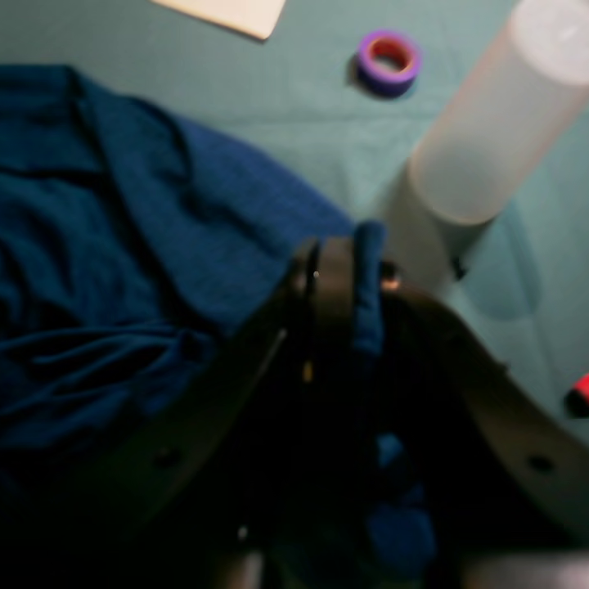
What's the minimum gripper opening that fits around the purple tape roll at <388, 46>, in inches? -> 2.0 in
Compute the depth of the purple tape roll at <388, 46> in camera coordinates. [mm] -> 359 mm
